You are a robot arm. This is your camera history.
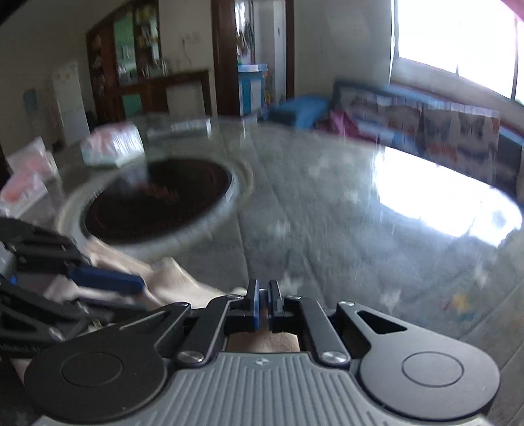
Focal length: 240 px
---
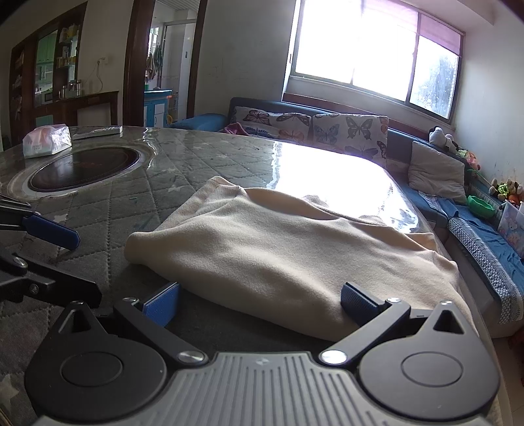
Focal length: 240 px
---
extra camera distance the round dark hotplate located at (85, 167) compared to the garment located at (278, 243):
15cm
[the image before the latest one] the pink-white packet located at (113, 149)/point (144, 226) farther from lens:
The pink-white packet located at (113, 149)
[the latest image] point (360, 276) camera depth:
17cm
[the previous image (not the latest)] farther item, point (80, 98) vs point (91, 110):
Point (91, 110)
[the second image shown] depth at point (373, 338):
7cm
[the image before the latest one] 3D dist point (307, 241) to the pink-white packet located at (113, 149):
38cm
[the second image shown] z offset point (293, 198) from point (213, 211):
3cm
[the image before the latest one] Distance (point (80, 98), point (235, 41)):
267cm
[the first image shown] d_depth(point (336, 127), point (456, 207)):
93cm
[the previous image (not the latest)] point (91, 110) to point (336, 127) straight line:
414cm
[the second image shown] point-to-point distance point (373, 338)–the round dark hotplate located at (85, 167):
46cm
